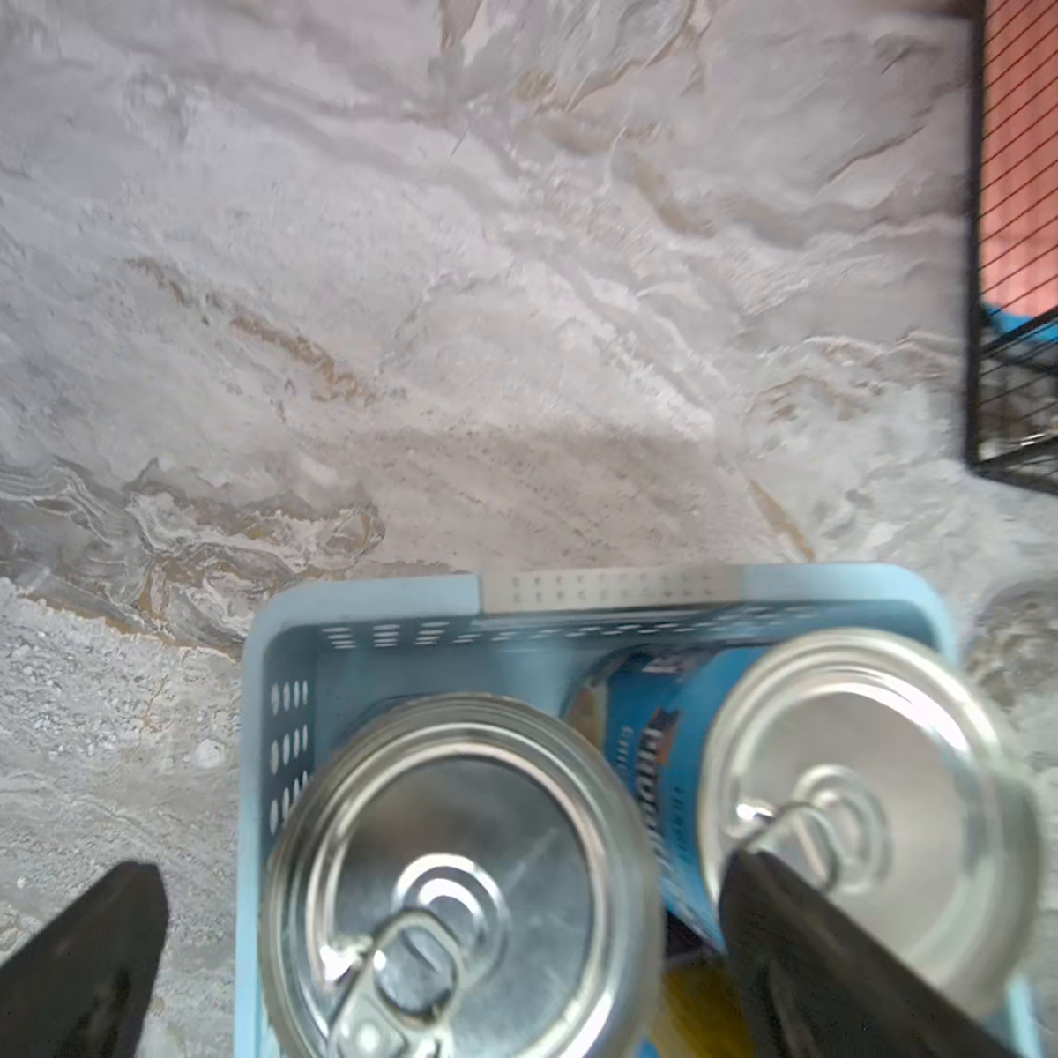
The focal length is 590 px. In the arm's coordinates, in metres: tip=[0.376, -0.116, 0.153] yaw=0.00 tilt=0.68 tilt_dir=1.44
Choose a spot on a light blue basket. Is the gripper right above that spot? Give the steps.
Light blue basket: at (365, 608)
Going straight down, the gripper lands at: (430, 823)
Gap right in the image: about -0.016 m
Gap up in the image: about 0.046 m
Image right, in the arm's axes = (cos(yaw), sin(yaw)) = (cos(0.00), sin(0.00)) = (1.000, 0.000)
Image up, in the arm's axes = (-sin(yaw), cos(yaw)) = (0.000, 1.000)
Move = gap right * image right + gap up * image up = -0.016 * (1.000, 0.000) + 0.046 * (0.000, 1.000) = (-0.016, 0.046) m
New position = tip + move = (0.376, -0.116) + (-0.016, 0.046) = (0.360, -0.070) m
Distance to move = sqrt((-0.016)^2 + 0.046^2) = 0.049 m
Lined up (within 0.02 m)? 0.049 >= 0.02, so no
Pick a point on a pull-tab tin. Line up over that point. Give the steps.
Pull-tab tin: at (490, 795)
Going straight down, the gripper lands at: (430, 823)
Gap right in the image: about 0.013 m
Gap up in the image: about 0.005 m
Image right, in the arm's axes = (cos(yaw), sin(yaw)) = (cos(0.00), sin(0.00)) = (1.000, 0.000)
Image up, in the arm's axes = (-sin(yaw), cos(yaw)) = (0.000, 1.000)
Move = gap right * image right + gap up * image up = 0.013 * (1.000, 0.000) + 0.005 * (0.000, 1.000) = (0.013, 0.005) m
New position = tip + move = (0.376, -0.116) + (0.013, 0.005) = (0.389, -0.111) m
Distance to move = sqrt(0.013^2 + 0.005^2) = 0.014 m
Lined up before moving (within 0.02 m)? 0.014 < 0.02, so yes
